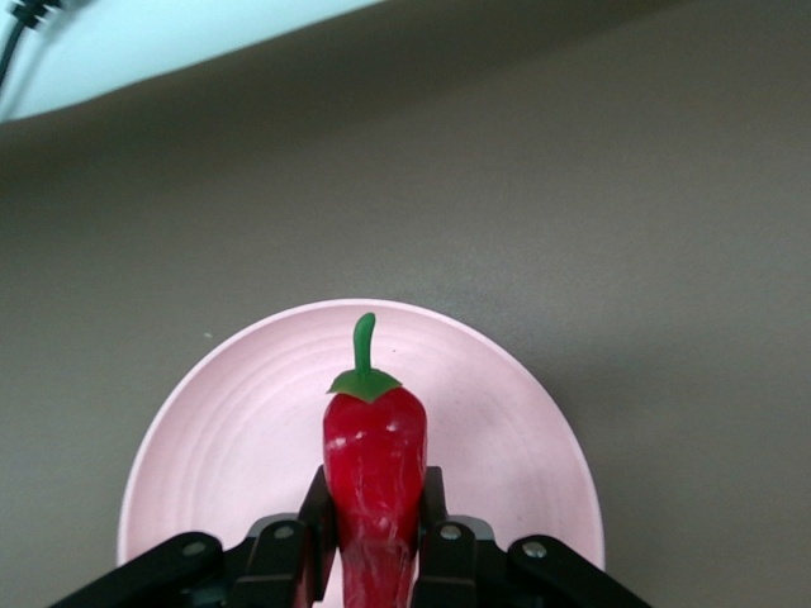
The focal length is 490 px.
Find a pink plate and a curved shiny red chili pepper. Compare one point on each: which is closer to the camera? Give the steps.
Pink plate: at (229, 455), depth ≈ 22.5 cm
Curved shiny red chili pepper: at (375, 436), depth ≈ 13.2 cm
Comparison: 13.2 < 22.5
Closer to the camera: curved shiny red chili pepper
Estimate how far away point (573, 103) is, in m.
0.237
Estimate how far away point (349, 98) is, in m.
0.248
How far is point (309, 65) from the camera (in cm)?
25.2
